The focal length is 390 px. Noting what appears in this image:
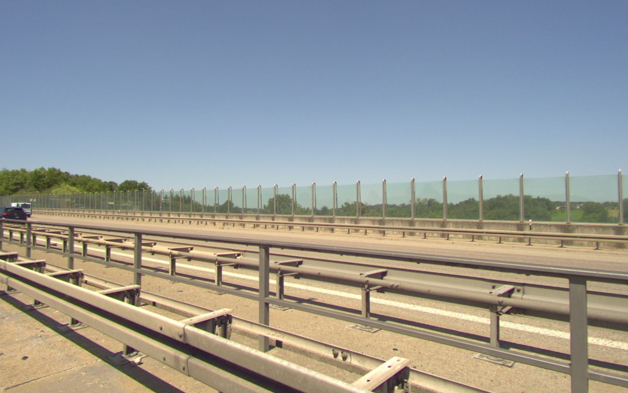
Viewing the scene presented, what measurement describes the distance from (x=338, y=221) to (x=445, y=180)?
7.98 meters

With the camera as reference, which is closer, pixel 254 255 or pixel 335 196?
pixel 254 255

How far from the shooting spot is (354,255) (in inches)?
545

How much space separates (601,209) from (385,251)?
11.3 m

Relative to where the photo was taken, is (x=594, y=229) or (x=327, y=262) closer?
(x=327, y=262)

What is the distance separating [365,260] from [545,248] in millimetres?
10991

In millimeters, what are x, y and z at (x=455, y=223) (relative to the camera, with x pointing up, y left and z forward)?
(-1502, -8090, 22897)

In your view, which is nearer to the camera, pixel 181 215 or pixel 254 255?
pixel 254 255

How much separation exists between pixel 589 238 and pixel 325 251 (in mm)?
12266

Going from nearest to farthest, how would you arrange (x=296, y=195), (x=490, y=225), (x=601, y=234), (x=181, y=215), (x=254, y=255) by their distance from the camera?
(x=254, y=255) → (x=601, y=234) → (x=490, y=225) → (x=296, y=195) → (x=181, y=215)

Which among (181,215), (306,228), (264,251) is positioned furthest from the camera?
(181,215)

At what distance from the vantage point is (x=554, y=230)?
19929 millimetres

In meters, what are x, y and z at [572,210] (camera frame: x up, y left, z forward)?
(-0.64, -12.44, 19.59)

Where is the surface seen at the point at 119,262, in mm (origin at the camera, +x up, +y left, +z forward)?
(-1607, 4879, 9544)

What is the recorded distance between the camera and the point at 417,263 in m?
11.9

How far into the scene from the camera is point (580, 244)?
63.4 ft

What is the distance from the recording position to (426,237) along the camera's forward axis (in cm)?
2384

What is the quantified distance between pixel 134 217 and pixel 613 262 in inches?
1706

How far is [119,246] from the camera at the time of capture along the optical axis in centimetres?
781

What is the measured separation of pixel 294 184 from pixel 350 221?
19.7 ft

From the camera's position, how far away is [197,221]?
3657 centimetres

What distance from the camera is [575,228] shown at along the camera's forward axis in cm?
1945

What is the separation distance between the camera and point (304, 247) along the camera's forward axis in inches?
661
